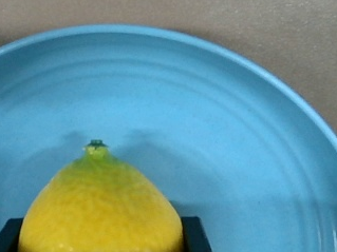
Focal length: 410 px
- Measure the surface at column 73, row 42 to the surface at column 326, row 195, straight line. I need it in centimeters. No need to be exact.
- ~11 centimeters
- Check: the surface at column 184, row 127 nearer than 7.8 centimeters to camera? (yes/no)
- no
- Find the distance between the surface at column 130, row 80 and the camera. I need it in centimeters. No need to be exact.
- ~15 centimeters
- the surface at column 81, row 192 or the surface at column 288, row 67 nearer to camera
- the surface at column 81, row 192
- Give an estimate of the distance between the surface at column 81, row 192 and the surface at column 184, row 127. I need it in centimeters. No need to be exact.
- ~5 centimeters
- Can you tell how far the surface at column 326, row 195 is from the camera (centimeters)? No need to be exact.
- ~16 centimeters
- What's the camera's distance to the surface at column 189, row 51 (centimeters)? No need to be exact.
- ~14 centimeters
